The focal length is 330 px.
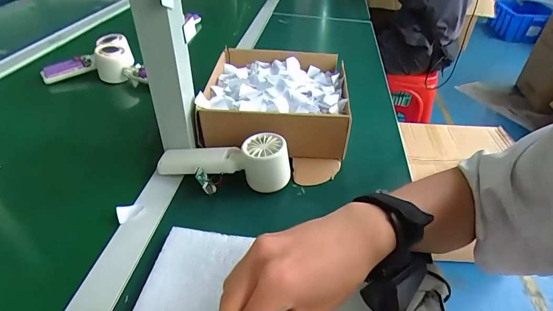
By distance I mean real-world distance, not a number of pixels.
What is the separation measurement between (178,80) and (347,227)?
0.853ft

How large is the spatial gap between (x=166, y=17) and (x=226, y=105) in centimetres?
13.5

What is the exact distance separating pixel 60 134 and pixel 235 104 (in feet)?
1.032

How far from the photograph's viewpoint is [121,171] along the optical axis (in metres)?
0.550

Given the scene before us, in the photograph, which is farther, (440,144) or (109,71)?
(440,144)

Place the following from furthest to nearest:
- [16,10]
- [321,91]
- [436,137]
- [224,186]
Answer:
[436,137] → [16,10] → [321,91] → [224,186]

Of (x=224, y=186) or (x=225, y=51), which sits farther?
(x=225, y=51)

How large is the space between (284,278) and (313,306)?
33mm

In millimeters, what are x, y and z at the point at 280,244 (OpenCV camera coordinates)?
(3, 60, 223)

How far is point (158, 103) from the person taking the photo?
0.411 m

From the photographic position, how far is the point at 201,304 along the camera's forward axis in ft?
0.950

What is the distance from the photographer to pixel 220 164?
0.404 metres

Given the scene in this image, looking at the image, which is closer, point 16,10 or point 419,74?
point 16,10

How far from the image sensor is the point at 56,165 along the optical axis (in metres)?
0.548

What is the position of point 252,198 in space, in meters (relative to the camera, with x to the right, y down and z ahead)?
(-0.030, 0.054, 0.409)

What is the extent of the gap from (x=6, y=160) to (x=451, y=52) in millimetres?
1479

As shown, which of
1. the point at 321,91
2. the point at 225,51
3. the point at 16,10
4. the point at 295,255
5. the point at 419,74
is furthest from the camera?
the point at 419,74

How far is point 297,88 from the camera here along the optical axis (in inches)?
19.61

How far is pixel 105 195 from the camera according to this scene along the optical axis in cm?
56.0

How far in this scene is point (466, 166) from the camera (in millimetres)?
354

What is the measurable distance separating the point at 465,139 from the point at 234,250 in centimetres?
123.9

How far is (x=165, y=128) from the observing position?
1.412 feet

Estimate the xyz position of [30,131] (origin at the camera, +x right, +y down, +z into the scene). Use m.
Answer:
(-0.399, -0.039, 0.532)
